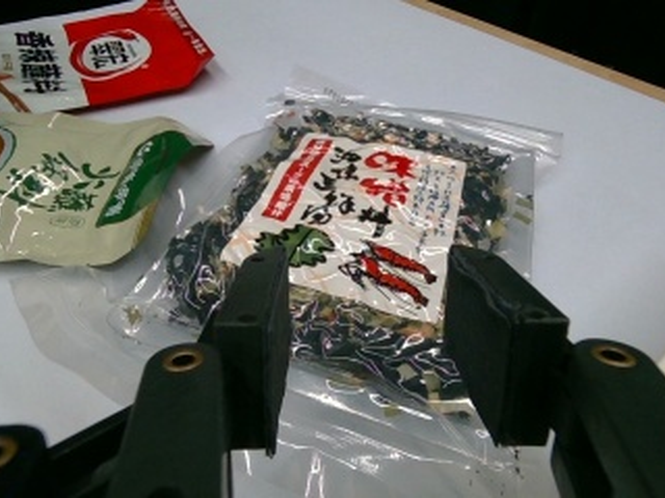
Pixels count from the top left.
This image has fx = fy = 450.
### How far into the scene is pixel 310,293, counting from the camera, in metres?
0.193 m

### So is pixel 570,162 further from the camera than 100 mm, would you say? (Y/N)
Y

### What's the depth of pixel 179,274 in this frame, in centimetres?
19.8 cm

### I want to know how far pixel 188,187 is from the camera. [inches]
10.3 in

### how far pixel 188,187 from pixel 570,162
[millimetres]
242 mm

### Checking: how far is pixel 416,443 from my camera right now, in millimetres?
155 mm

